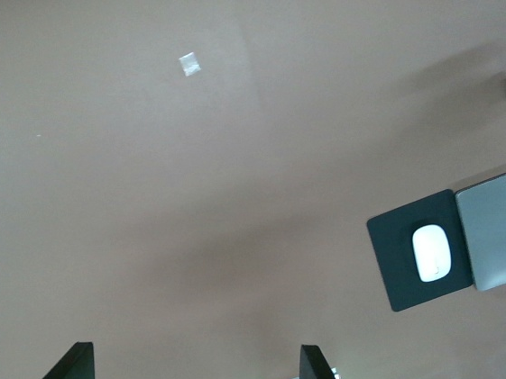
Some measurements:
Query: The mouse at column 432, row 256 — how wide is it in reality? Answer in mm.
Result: 63 mm.
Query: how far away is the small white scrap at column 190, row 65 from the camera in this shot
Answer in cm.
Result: 56.0 cm.
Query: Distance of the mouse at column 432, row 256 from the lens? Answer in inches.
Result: 25.3 in.
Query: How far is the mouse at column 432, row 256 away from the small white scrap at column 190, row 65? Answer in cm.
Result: 54.9 cm.
